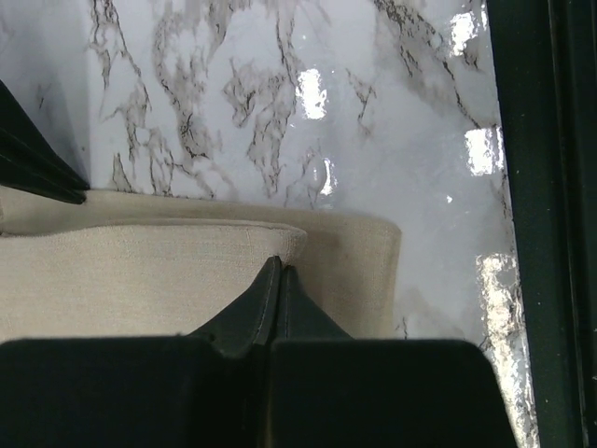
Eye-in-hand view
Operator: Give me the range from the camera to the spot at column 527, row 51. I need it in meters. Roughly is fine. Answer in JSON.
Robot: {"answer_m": 0.16}
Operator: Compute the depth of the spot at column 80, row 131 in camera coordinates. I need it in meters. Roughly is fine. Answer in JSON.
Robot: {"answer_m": 0.22}
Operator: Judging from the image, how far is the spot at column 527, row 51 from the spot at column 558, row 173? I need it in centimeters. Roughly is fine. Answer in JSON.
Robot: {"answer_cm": 6}
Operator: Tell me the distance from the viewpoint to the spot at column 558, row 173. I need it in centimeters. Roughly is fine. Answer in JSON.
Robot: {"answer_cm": 16}
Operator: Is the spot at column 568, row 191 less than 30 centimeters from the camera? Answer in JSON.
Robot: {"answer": true}
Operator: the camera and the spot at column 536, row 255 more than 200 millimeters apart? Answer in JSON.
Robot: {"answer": false}
